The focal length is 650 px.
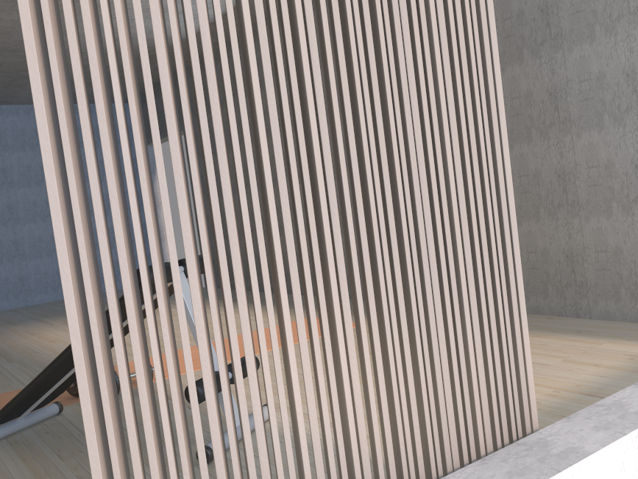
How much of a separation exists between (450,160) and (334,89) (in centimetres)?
35

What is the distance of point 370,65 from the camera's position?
1.40 metres

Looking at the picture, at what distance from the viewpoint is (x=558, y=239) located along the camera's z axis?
403cm

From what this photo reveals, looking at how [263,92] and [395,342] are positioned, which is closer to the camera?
[395,342]

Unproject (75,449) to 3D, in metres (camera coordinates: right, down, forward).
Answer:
(-1.03, 0.89, 2.80)

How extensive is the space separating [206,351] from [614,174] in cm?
318

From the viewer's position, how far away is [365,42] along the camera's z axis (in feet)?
4.66

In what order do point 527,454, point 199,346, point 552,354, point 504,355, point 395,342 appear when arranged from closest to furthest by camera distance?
point 199,346 < point 395,342 < point 527,454 < point 504,355 < point 552,354

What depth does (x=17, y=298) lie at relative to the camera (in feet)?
29.9

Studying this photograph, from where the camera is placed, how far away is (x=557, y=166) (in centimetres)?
397

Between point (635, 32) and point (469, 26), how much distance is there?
2.39 m

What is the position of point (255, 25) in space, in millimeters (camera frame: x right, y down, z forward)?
(-639, -2166, 6659)

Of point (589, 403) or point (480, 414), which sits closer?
point (480, 414)

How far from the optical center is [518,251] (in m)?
1.65

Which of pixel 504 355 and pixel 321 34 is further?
pixel 504 355

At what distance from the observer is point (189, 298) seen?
267 cm

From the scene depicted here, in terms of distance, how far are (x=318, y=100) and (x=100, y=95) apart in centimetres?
43

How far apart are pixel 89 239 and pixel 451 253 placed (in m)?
0.81

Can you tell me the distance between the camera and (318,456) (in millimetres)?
1300

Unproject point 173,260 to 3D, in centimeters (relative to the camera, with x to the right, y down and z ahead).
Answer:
(-25, 4, 114)

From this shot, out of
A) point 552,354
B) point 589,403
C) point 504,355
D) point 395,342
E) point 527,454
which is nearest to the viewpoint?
point 395,342

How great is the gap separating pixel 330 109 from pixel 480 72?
0.45 meters

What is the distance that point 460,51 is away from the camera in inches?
61.4
